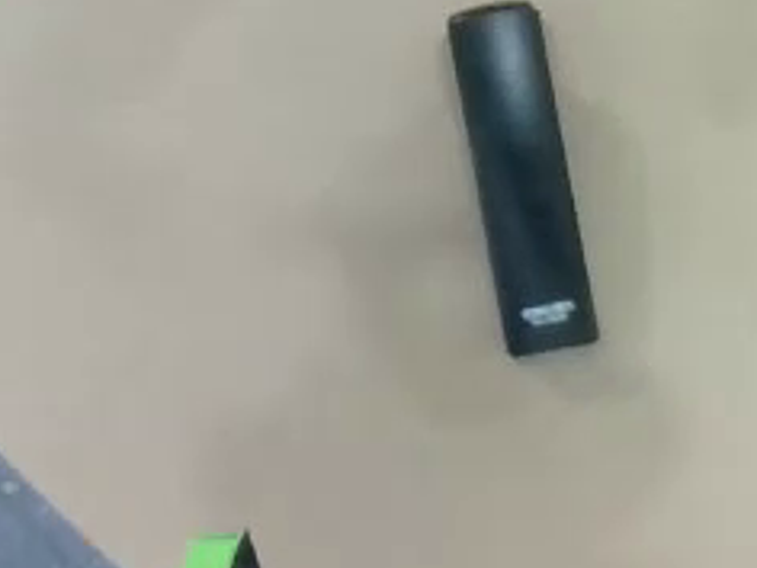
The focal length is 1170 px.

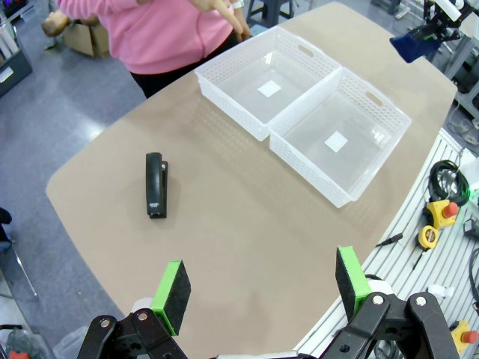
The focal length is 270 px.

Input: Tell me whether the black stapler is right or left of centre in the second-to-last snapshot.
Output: Right.
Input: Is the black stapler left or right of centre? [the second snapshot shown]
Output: Left.
